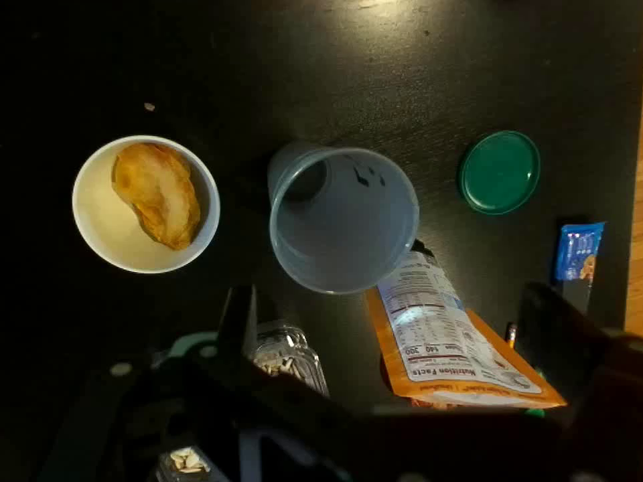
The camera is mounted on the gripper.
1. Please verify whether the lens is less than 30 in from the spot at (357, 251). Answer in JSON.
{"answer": true}
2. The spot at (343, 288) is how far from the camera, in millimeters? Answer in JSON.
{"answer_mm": 331}
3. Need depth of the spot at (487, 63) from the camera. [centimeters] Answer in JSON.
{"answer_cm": 47.9}
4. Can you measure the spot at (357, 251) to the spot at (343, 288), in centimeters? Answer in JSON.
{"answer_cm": 4.5}
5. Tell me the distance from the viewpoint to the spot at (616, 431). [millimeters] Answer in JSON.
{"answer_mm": 85}
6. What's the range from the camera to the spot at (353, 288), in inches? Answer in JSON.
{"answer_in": 13.0}
